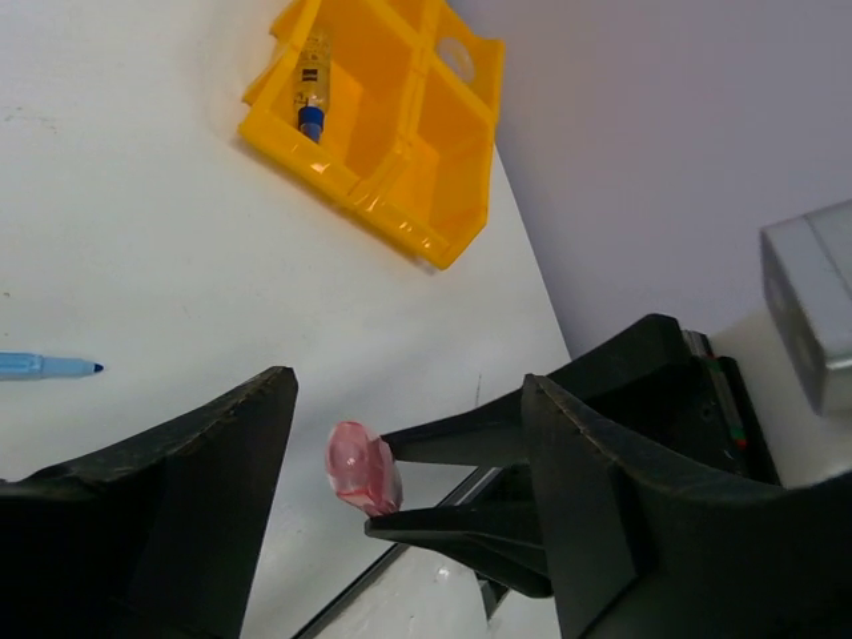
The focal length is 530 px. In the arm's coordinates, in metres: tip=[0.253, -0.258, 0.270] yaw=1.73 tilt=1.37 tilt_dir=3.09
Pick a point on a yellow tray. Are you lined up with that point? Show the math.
Yellow tray: pixel (401, 156)
Going straight down, the gripper lands at: (105, 461)
Error right in the image ≈ 0.145 m
Error up in the image ≈ 0.266 m
Image right, in the arm's axes = (cos(yaw), sin(yaw)) = (cos(1.73), sin(1.73)) = (-0.159, 0.987)
Image up, in the arm's axes = (-sin(yaw), cos(yaw)) = (-0.987, -0.159)
Move = error right × image right + error up × image up = 0.145 × (-0.159, 0.987) + 0.266 × (-0.987, -0.159) = (-0.286, 0.101) m
Target = tip + move = (0.253, -0.258) + (-0.286, 0.101) = (-0.033, -0.157) m
Length of the move = √((-0.286)² + 0.101²) = 0.303 m
Lined up (within 0.02 m)? 0.303 ≥ 0.02, so no
